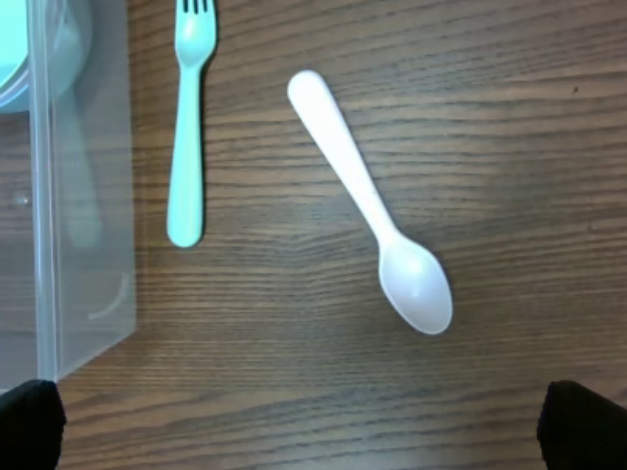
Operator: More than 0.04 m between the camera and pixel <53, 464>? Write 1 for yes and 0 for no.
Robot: 1
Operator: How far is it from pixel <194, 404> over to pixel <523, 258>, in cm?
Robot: Looks like 20.8 cm.
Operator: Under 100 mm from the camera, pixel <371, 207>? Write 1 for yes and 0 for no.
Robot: 0
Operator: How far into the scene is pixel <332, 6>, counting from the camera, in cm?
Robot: It's roughly 28.1 cm from the lens.
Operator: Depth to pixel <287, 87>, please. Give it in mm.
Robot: Maybe 287 mm.
